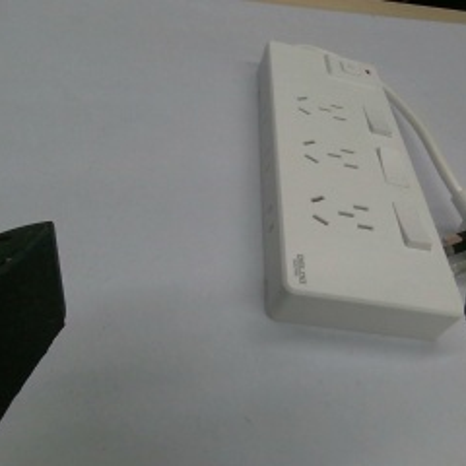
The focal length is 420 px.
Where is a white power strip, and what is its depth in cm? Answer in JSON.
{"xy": [358, 272], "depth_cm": 18.7}
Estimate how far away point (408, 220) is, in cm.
21.4
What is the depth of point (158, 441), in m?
0.149
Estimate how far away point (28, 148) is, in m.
0.219
